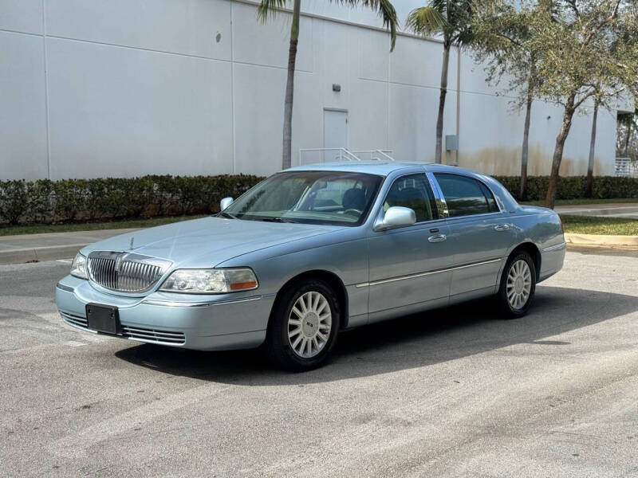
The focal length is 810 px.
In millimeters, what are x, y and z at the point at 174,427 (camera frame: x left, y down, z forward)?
(858, 1118, 4820)

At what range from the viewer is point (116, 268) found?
19.3ft

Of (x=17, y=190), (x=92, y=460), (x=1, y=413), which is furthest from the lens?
(x=17, y=190)

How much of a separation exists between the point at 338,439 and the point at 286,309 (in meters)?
1.39

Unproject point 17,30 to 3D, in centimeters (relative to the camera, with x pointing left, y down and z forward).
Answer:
(693, -479, 1867)

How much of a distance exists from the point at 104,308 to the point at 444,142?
2588 cm

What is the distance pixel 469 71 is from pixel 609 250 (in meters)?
18.3

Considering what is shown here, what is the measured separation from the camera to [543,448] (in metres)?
4.49

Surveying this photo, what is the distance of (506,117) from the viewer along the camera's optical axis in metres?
33.4

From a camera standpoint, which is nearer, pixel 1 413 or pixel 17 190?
pixel 1 413

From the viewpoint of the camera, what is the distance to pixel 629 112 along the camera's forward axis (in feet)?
138

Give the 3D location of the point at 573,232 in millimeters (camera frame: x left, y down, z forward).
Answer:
(-5276, -140, 16844)

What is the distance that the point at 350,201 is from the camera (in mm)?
6789

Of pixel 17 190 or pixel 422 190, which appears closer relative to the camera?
pixel 422 190

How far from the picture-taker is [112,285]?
19.5ft

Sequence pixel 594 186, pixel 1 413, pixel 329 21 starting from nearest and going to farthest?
pixel 1 413, pixel 329 21, pixel 594 186

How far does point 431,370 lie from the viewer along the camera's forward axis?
6.20 m

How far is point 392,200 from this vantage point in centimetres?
689

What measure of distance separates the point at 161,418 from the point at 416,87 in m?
25.6

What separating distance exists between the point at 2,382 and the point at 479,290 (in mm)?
4179

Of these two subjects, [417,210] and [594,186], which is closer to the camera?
[417,210]

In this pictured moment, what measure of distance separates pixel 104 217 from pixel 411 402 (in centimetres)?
1548

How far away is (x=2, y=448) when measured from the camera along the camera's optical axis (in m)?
4.45
